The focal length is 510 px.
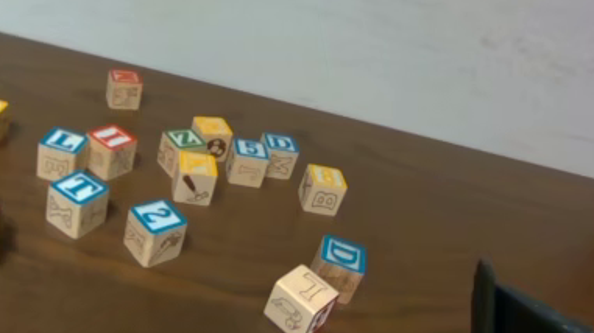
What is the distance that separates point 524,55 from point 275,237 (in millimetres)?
408

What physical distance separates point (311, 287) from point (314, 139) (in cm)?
27.1

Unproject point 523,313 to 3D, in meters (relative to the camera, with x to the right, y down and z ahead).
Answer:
(0.037, 0.024, 0.091)

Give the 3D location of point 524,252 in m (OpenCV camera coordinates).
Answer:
(0.207, 0.080, 0.509)

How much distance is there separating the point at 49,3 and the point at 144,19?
0.11 meters

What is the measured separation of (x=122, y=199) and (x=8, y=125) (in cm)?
13.6

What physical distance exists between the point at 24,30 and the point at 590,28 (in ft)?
2.16

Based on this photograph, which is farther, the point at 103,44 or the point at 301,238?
the point at 103,44

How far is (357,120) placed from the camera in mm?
658

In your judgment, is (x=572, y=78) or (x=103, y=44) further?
(x=572, y=78)

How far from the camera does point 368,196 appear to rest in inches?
19.79

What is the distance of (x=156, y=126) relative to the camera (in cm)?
48.7

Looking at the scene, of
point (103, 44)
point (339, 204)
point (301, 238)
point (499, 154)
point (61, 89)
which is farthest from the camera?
point (499, 154)

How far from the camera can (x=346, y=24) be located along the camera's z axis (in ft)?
1.95

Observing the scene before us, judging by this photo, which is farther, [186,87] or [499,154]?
[499,154]

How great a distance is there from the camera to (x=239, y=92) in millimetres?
619

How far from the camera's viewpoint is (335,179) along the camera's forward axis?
0.45 metres

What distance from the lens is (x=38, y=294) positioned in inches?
11.05

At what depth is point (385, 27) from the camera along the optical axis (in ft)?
1.97

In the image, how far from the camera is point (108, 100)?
0.50 meters

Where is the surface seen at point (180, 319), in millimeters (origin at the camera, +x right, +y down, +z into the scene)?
(-72, 94, 303)

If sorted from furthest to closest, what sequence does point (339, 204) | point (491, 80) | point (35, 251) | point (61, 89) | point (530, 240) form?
point (491, 80) > point (530, 240) > point (61, 89) > point (339, 204) > point (35, 251)

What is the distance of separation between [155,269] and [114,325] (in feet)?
0.17
